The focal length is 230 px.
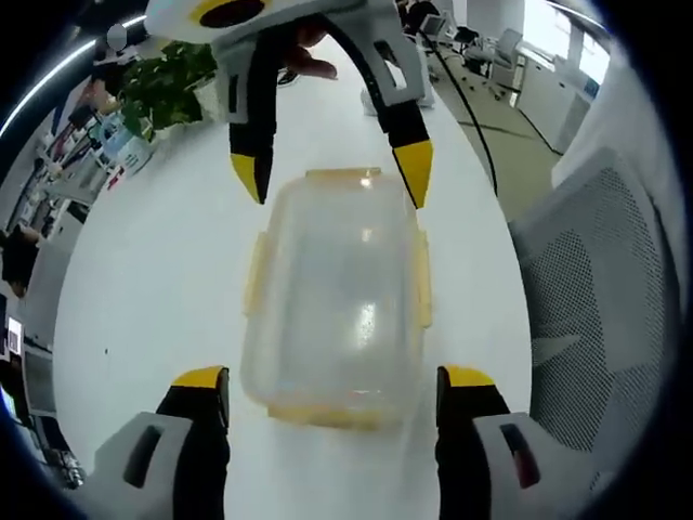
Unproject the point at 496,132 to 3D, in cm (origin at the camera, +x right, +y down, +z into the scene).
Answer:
(133.5, -112.3, 141.4)

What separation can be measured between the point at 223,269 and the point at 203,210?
4.67 inches

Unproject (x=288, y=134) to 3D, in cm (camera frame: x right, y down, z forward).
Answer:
(-9.0, -21.3, 33.4)

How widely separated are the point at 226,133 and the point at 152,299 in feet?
1.155

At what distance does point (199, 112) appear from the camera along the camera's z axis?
1.234 ft

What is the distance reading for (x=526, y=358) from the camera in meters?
0.156

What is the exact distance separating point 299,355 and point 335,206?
0.532 ft

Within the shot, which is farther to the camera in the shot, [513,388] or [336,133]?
[336,133]

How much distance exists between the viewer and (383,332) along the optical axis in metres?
0.190

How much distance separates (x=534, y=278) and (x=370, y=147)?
0.275 m

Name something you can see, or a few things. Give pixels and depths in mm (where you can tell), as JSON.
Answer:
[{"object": "container", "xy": [337, 309], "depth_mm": 204}, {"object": "white table", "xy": [141, 281]}, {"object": "latches", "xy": [421, 284]}]

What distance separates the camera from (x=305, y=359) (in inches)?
7.40

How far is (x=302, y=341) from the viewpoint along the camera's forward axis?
19.5cm

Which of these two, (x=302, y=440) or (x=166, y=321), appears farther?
(x=166, y=321)

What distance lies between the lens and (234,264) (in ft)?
0.783

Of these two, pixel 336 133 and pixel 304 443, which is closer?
pixel 304 443

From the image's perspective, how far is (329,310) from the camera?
20.5 cm

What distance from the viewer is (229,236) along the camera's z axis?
257 millimetres
